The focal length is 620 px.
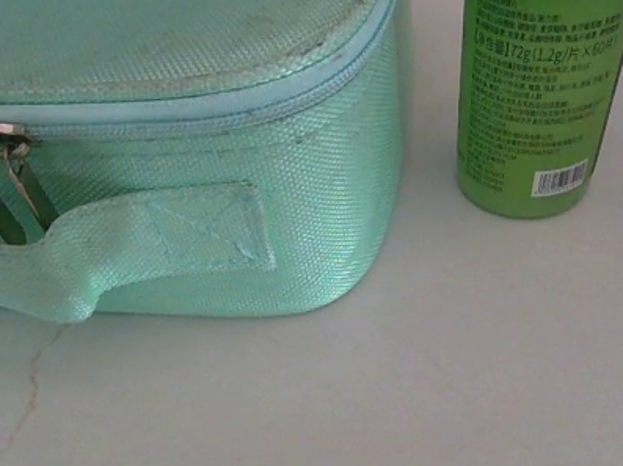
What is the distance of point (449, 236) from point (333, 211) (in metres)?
0.06

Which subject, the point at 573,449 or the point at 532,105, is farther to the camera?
the point at 532,105

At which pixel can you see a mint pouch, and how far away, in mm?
(98, 93), 147 mm

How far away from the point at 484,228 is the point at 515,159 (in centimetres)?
2.8

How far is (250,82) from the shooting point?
0.473 feet

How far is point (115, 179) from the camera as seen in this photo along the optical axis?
16.1 cm

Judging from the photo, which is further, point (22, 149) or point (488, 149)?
point (488, 149)

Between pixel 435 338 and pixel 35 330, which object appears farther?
pixel 35 330

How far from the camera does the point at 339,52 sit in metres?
0.15

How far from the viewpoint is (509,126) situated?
0.20 m

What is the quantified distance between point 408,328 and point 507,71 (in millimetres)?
83

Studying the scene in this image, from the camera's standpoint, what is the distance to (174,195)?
0.535 feet

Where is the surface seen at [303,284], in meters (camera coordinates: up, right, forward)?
(-0.016, -0.002, 0.193)

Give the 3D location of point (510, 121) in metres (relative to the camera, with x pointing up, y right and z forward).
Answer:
(0.035, 0.063, 0.196)

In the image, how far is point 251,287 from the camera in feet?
0.63

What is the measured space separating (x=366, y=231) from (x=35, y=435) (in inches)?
4.73

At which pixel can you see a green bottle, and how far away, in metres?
(554, 46), 0.175 metres

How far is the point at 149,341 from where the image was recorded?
0.668 feet

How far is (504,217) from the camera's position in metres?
0.22
